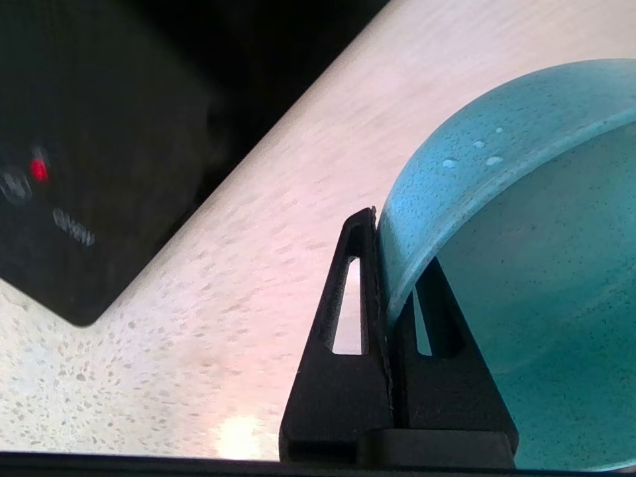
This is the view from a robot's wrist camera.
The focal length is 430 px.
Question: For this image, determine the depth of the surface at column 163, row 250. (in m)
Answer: It's roughly 0.244m from the lens.

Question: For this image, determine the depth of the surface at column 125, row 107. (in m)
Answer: It's roughly 0.216m from the lens.

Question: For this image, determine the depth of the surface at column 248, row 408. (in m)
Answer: It's roughly 0.281m from the lens.

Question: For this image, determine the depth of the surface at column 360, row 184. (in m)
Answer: It's roughly 0.252m from the lens.

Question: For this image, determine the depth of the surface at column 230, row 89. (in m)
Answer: It's roughly 0.224m from the lens.

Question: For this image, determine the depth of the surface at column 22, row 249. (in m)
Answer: It's roughly 0.224m from the lens.

